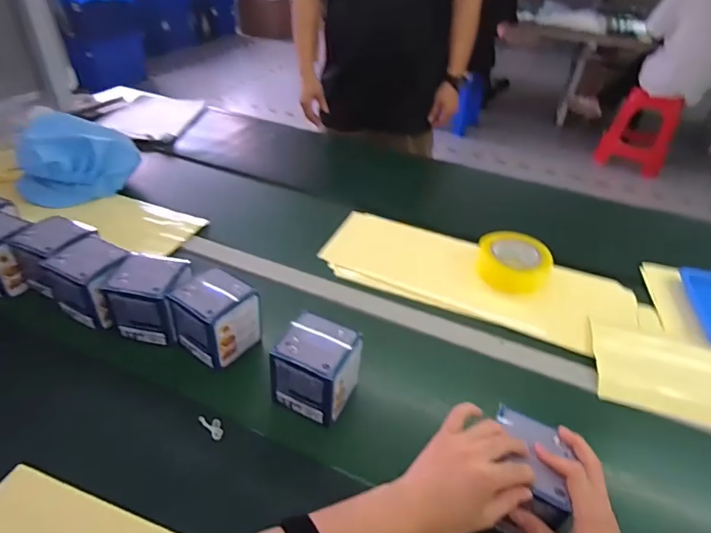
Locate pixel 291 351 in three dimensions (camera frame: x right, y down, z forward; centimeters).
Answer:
(-7.1, 9.5, 49.9)

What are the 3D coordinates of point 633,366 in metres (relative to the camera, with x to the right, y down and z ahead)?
(0.395, 0.142, 0.635)

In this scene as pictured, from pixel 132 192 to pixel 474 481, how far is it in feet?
2.92

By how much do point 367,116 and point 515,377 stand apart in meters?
1.05

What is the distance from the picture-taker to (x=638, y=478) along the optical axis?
0.59m

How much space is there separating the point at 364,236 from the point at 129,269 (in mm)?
427

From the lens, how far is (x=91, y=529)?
0.44 m

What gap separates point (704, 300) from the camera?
736mm

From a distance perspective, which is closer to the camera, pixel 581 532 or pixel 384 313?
pixel 581 532

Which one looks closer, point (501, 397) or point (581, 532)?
point (581, 532)

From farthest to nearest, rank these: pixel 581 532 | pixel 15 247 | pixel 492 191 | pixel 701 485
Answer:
pixel 492 191, pixel 15 247, pixel 701 485, pixel 581 532

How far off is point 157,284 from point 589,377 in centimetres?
59.6

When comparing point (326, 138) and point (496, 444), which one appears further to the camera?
point (326, 138)

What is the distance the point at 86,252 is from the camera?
606 mm

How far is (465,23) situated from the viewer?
124.8cm

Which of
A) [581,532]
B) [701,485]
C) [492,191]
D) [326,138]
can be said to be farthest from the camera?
[326,138]

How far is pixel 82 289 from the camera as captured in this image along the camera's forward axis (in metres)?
0.57

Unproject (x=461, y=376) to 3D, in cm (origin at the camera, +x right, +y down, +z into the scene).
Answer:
(16.9, 17.5, 70.8)

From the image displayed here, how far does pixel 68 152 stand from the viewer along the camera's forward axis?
2.785 feet

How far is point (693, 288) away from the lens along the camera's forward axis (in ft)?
2.48

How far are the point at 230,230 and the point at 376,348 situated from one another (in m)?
0.41

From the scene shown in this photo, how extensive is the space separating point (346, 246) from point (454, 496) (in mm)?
542

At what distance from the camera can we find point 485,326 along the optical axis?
695mm
